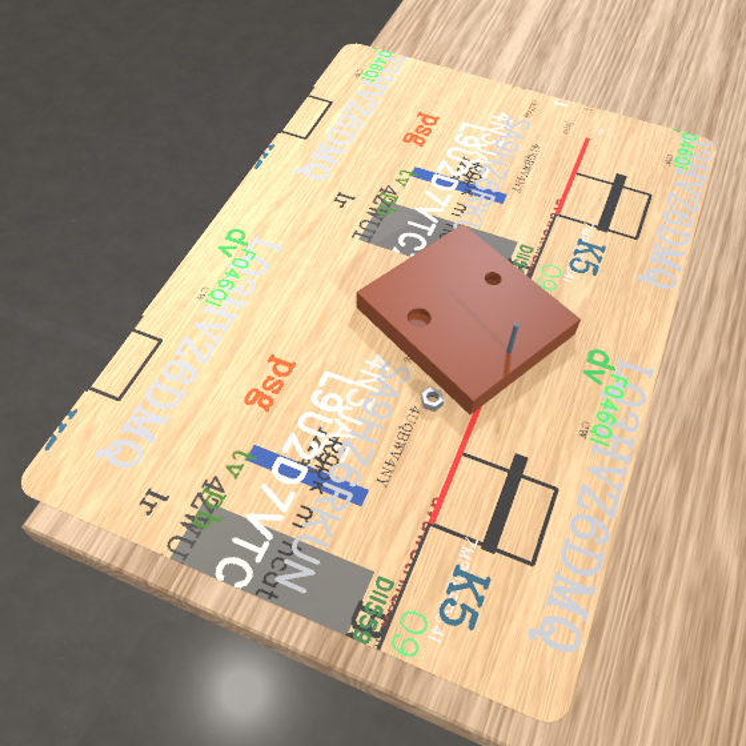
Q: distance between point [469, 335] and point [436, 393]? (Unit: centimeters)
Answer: Roughly 5.7 cm.
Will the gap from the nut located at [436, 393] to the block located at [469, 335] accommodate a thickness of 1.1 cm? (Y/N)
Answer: N.
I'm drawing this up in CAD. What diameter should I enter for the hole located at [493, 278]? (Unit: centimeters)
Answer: Roughly 1.5 cm.
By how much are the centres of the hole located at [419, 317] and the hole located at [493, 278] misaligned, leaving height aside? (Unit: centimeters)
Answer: Roughly 7.8 cm.
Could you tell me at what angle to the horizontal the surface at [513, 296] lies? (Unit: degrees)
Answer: Roughly 0 degrees.
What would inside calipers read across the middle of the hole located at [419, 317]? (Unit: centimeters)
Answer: Roughly 2.0 cm.
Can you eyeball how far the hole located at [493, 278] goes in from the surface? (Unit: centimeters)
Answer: Roughly 0.9 cm.
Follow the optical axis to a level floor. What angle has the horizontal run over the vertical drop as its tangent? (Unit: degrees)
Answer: Roughly 34 degrees.
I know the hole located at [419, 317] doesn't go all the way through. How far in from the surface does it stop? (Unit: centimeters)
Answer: Roughly 0.7 cm.
